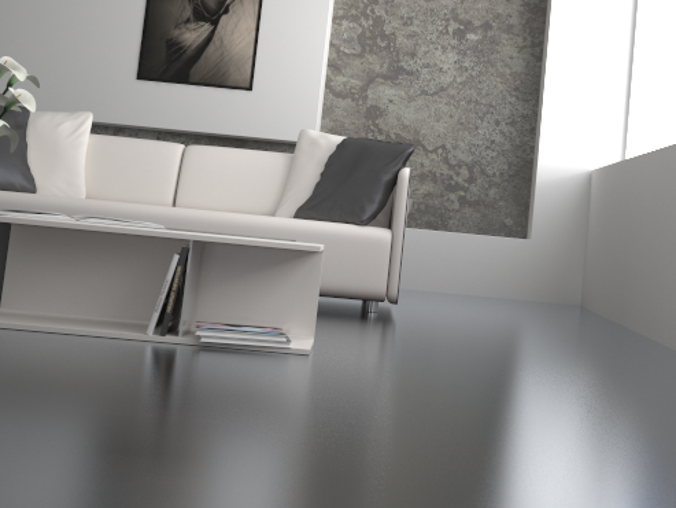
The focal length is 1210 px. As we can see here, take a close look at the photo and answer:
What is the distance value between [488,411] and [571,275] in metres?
5.08

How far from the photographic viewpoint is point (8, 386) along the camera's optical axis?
2.59 meters

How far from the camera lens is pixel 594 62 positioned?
25.2ft

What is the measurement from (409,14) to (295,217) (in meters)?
2.74

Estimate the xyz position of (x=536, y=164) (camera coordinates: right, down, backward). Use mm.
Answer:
(1289, -577, -7771)

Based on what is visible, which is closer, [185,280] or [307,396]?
[307,396]

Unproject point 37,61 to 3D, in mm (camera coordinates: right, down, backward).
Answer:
(-1928, -1249, -7924)

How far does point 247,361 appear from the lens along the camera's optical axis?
3.33 meters

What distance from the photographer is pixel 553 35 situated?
771cm

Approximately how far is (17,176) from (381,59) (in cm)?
305

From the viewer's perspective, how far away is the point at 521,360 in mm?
3987

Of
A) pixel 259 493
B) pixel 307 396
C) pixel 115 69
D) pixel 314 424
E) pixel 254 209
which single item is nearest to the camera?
pixel 259 493

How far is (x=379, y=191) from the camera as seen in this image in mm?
5521

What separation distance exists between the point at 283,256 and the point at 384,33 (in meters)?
4.45

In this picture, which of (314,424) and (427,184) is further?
(427,184)

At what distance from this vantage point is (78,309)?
390 cm

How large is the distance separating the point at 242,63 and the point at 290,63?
0.31 metres

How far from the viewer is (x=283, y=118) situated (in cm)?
783

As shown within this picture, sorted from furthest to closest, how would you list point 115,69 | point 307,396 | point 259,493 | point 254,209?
point 115,69
point 254,209
point 307,396
point 259,493

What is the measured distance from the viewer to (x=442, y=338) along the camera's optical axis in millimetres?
4535

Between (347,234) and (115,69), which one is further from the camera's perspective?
(115,69)

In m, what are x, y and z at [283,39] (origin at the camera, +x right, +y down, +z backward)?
(-0.36, -1.39, -7.82)

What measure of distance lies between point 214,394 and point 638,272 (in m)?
3.58
